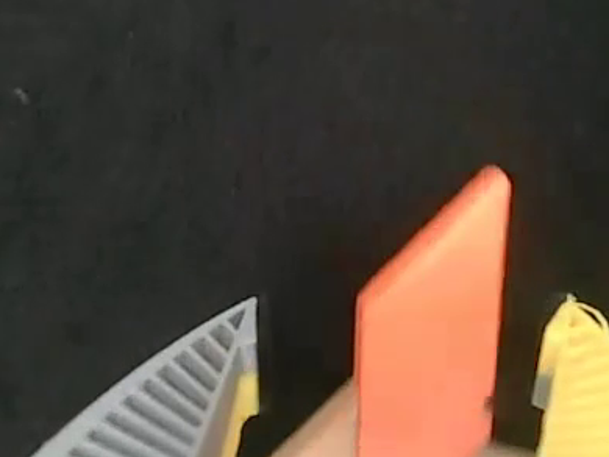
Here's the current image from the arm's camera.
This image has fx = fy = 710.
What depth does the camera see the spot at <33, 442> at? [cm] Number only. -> 12.6
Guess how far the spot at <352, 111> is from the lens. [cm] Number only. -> 11.7
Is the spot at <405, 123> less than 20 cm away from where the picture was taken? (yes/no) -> Yes
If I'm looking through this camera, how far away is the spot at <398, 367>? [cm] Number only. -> 12.9
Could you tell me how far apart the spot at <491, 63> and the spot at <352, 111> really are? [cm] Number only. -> 2.5
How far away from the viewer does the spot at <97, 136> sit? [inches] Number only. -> 4.5
